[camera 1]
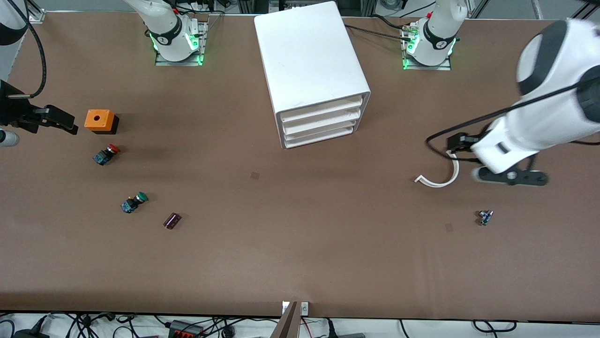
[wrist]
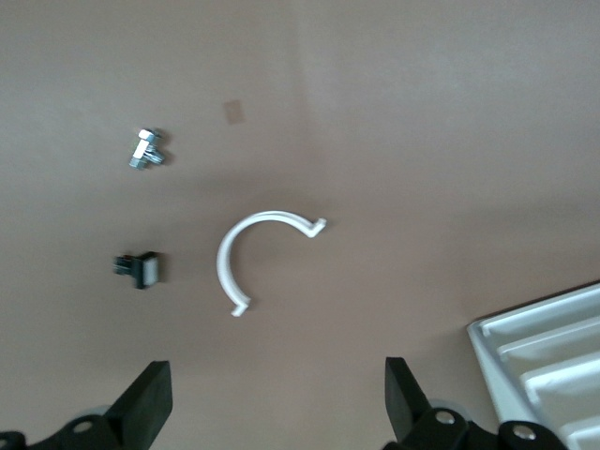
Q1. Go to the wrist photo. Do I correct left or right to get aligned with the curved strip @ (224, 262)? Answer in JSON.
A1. {"answer": "left"}

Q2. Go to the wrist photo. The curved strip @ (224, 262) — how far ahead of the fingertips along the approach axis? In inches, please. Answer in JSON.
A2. {"answer_in": 14.6}

